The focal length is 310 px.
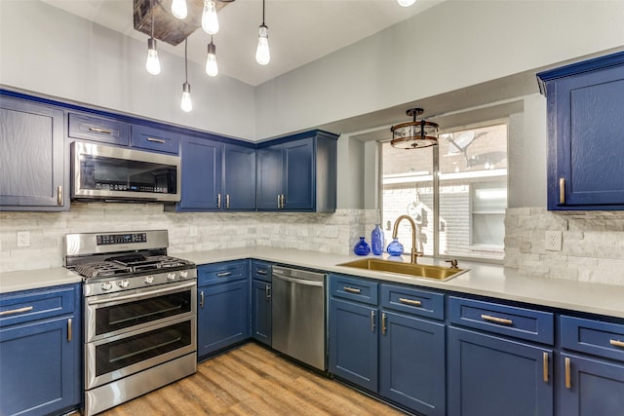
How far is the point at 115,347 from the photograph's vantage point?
7.23 ft

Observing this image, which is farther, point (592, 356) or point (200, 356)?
point (200, 356)

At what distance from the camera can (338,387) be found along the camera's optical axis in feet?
7.98

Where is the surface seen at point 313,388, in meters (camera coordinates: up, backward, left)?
(-1.39, -2.42, -0.01)

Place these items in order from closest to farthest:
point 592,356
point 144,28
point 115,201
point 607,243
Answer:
point 592,356 → point 607,243 → point 144,28 → point 115,201

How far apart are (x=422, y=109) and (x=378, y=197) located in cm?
112

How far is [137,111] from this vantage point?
106 inches

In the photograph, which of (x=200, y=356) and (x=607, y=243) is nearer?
(x=607, y=243)

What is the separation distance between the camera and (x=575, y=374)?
151cm

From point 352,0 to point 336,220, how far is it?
1923 mm

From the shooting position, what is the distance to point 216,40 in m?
2.64

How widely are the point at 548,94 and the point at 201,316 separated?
2.99m

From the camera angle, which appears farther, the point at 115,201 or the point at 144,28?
the point at 115,201

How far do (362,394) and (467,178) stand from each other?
2009 mm

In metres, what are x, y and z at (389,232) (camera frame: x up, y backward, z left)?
(-0.26, -3.32, -0.82)

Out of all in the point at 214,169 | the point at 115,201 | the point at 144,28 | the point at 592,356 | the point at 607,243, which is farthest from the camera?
the point at 214,169

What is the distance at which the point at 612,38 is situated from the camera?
1616 millimetres

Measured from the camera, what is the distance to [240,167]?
3512 mm

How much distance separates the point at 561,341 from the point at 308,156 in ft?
7.69

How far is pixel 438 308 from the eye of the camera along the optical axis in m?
1.94

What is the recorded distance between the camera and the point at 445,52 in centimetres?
215

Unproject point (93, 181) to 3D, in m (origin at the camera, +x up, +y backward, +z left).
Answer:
(0.20, -2.40, 1.67)

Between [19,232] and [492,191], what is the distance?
3.74 metres
